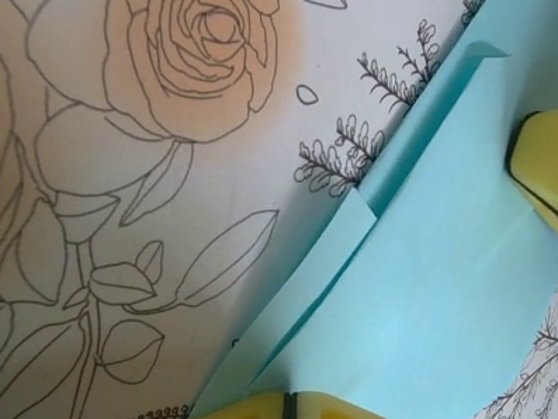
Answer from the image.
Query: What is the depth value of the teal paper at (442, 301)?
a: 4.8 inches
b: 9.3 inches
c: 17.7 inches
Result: a
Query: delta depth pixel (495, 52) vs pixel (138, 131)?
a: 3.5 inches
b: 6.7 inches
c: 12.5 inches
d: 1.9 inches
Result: d
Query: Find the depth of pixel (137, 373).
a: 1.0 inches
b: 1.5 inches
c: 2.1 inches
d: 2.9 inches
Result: d
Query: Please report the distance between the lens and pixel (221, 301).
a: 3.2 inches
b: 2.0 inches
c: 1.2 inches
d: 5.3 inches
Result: a
